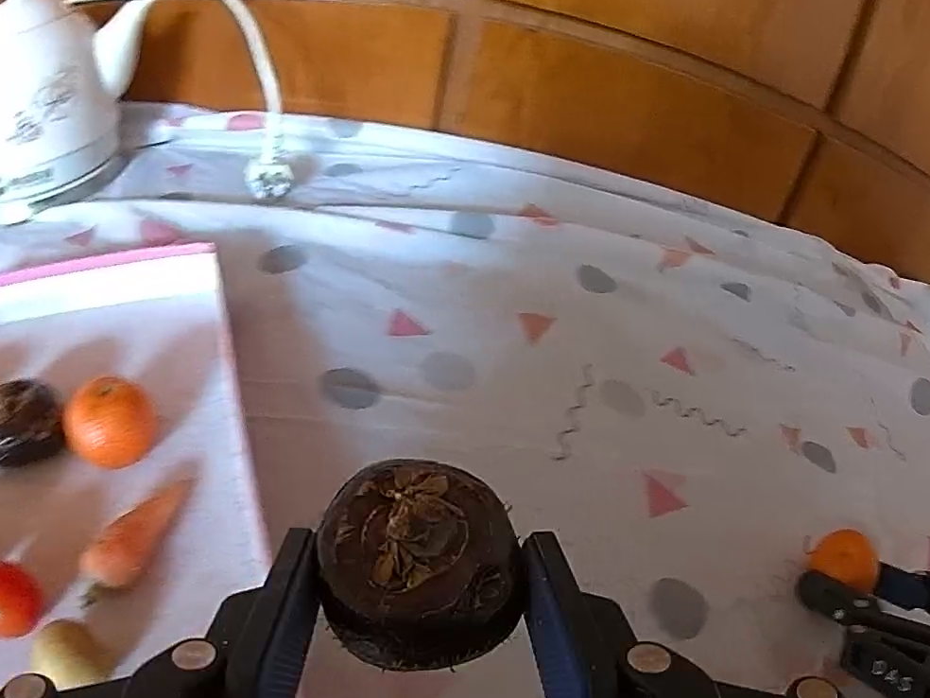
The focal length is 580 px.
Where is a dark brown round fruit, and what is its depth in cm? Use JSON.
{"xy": [414, 584], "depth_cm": 9.8}
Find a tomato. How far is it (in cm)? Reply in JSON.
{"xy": [3, 597], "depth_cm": 15.3}
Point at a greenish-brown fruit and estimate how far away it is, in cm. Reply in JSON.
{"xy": [68, 653], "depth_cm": 14.7}
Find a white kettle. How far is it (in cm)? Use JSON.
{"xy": [26, 101], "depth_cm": 31.0}
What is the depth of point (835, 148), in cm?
46.2
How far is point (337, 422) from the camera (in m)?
0.267
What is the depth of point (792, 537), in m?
0.265
